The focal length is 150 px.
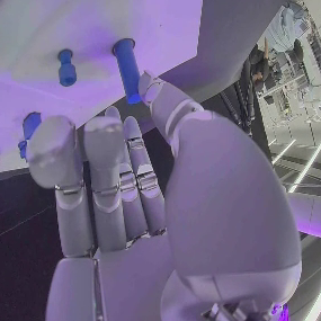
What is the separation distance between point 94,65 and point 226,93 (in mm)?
627

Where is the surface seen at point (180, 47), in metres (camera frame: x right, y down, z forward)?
(0.024, -0.113, 0.169)

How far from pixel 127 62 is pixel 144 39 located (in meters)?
0.04

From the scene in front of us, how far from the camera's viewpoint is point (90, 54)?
4.29 inches

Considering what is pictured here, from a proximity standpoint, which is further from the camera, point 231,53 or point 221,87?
point 221,87

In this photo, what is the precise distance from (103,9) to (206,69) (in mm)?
252

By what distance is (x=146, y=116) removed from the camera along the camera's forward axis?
41.1 centimetres

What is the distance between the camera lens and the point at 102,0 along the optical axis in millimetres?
71

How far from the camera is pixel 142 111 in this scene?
0.34 m

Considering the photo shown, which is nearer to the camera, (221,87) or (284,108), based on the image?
(221,87)

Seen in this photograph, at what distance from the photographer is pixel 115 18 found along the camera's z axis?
3.54 inches

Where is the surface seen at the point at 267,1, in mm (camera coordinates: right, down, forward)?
(138, -167, 122)

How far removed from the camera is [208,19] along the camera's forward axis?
5.27 inches

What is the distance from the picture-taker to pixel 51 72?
0.335 feet

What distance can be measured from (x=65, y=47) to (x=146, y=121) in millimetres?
380

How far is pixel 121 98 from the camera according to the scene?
0.23 metres
